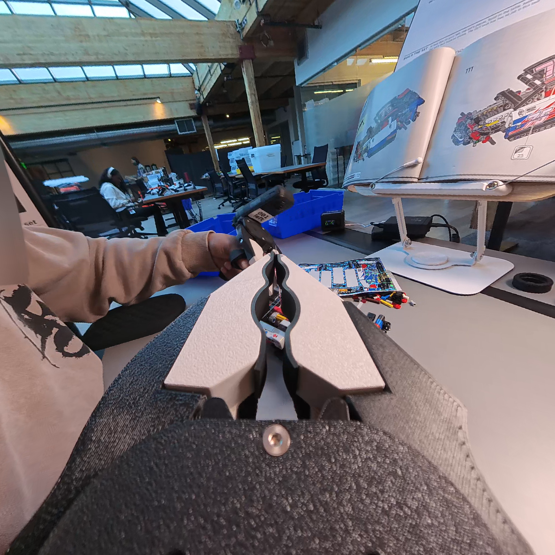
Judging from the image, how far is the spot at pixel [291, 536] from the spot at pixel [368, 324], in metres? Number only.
0.061
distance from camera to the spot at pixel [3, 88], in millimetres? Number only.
4957
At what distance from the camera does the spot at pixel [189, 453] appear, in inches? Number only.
1.9
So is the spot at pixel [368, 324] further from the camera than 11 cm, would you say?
no
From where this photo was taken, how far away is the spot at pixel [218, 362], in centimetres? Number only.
7.0
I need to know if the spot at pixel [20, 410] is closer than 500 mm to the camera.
yes
